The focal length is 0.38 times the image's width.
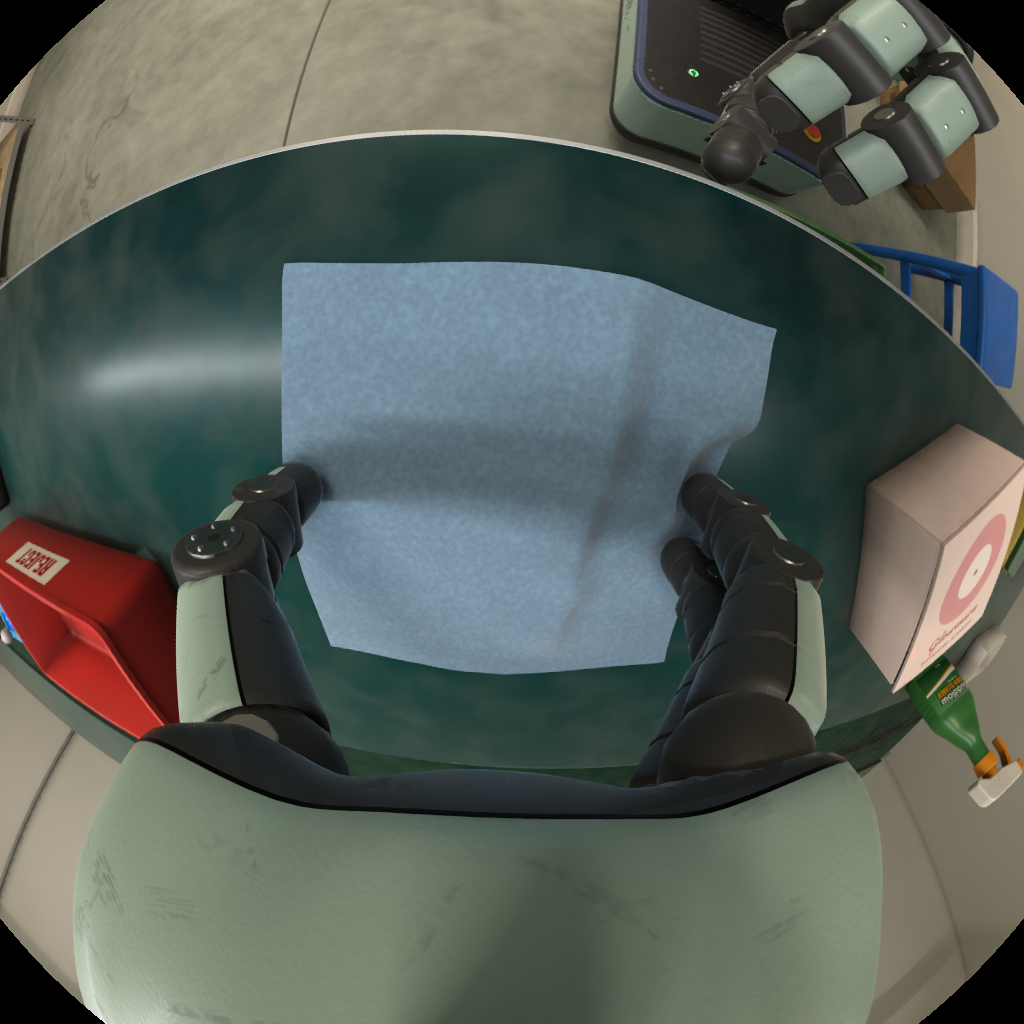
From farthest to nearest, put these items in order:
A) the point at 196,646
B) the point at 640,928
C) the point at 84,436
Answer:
the point at 84,436
the point at 196,646
the point at 640,928

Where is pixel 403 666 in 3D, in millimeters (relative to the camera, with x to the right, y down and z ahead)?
(-64, 91, 213)

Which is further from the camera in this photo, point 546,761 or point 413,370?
point 546,761

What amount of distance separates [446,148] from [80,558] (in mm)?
326

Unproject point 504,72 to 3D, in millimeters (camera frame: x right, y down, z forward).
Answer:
(-17, -998, 489)

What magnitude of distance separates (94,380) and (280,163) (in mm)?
161

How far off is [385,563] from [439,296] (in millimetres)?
118

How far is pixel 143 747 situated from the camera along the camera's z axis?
0.078ft

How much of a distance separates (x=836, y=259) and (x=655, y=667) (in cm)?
24.1

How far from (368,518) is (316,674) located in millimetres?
135

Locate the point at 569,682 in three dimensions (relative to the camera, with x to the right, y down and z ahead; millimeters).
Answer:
(35, 103, 221)

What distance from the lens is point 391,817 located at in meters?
0.024

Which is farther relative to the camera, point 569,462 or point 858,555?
point 858,555

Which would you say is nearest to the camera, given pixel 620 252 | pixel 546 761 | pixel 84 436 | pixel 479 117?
pixel 620 252

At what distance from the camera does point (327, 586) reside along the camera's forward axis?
18.3 cm

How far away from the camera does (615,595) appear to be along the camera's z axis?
7.35 inches

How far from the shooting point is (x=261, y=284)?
0.115 metres

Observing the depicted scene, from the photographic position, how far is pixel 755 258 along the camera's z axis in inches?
4.40

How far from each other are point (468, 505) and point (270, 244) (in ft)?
0.452

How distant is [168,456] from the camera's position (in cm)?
14.8

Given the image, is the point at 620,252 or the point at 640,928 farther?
the point at 620,252

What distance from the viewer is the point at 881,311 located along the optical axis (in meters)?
0.114

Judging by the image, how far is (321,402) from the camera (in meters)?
0.140
